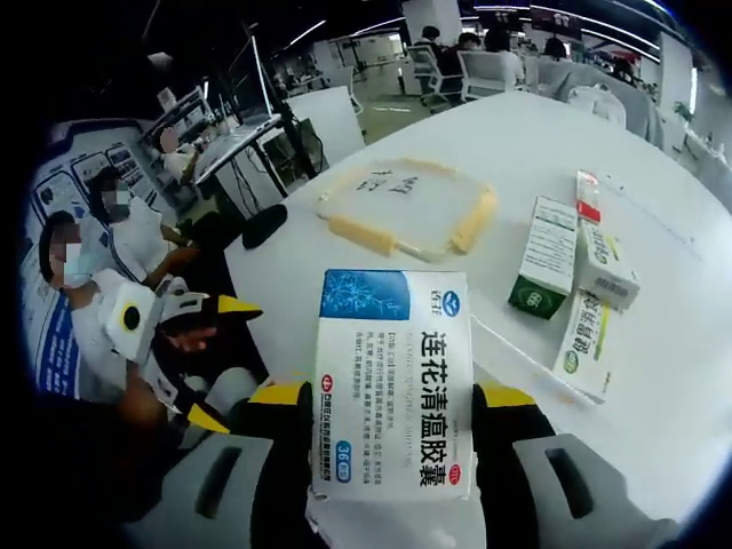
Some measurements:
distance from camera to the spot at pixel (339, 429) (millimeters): 91
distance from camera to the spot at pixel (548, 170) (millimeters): 327
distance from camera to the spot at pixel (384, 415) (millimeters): 97
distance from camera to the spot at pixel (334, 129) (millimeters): 1602
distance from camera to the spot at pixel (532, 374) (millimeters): 175
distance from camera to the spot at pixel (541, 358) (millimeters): 180
